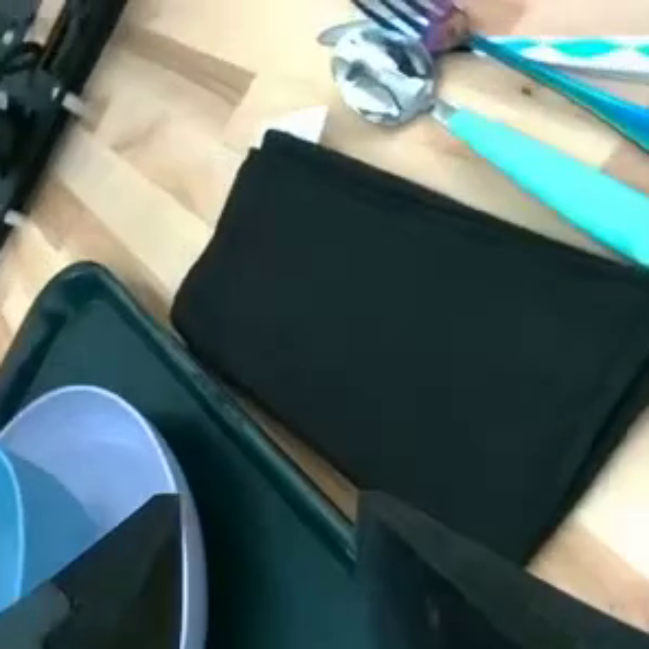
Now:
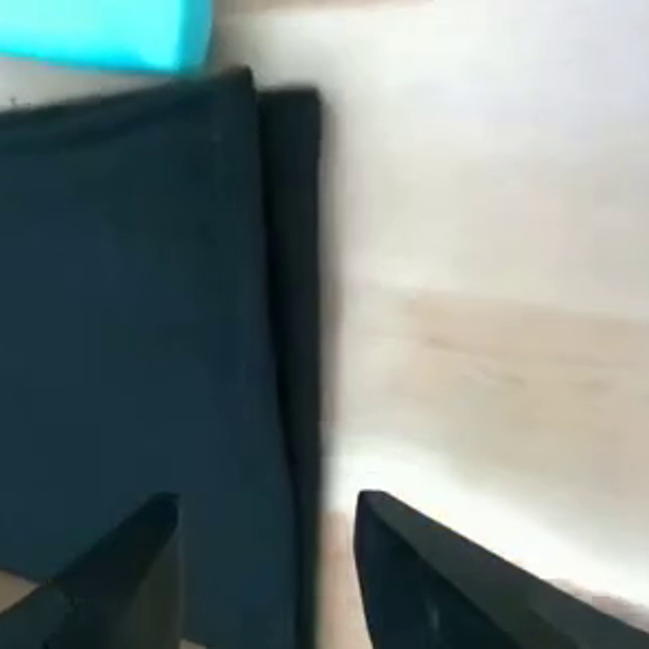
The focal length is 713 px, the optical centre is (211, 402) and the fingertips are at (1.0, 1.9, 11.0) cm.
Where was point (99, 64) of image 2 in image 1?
[606, 238]
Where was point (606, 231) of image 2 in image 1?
out of view
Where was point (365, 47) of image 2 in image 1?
out of view
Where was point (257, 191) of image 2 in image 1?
[646, 342]
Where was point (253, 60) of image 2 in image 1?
out of view
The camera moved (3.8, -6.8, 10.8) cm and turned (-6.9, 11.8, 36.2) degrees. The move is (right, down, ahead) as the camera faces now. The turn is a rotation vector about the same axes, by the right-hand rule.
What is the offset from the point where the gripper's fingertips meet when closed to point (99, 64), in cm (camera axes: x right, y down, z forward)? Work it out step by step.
In image 1: (606, 238)
Lens distortion: small
With the camera's turn undone = (606, 238) rotated by (6.9, -11.8, -36.2) degrees = (265, 7)
Shift in x = 265 - 99 = 166 px
Pixels from centre = 265 - 211 = 54 px
Depth = (focal length * move right - pixels from centre * move ahead) / shift = (713 * 3.8 - 54 * 10.8) / 166 = (2709.4 - 583.2) / 166 = 2126.2 / 166 = 12.8 cm
Right of the camera = (x - centre x) * depth / focal length = (99 - 211) * 12.8 / 713 = -2.0 cm
Down from the camera = (y - centre y) * depth / focal length = (64 - 402) * 12.8 / 713 = -6.1 cm
From the fingertips = (right, down, depth) - fingertips = (-2.0, -6.1, 12.8) - (1.0, 1.9, 11.0) = (-3.0, -8.0, 1.8) cm
Would the fingertips close on that exact spot? no
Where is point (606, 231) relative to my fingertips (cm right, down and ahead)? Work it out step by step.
In image 1: out of view, so can't triangulate
Depth by eye: about 9.1 cm
Right of the camera = (x - centre x) * depth / focal length = (606 - 211) * 9.1 / 713 = 5.0 cm
Down from the camera = (y - centre y) * depth / focal length = (231 - 402) * 9.1 / 713 = -2.2 cm
From the fingertips = (right, down, depth) - fingertips = (5.0, -2.2, 9.1) - (1.0, 1.9, 11.0) = (4.0, -4.1, -1.9) cm
Would the fingertips close on that exact spot? no
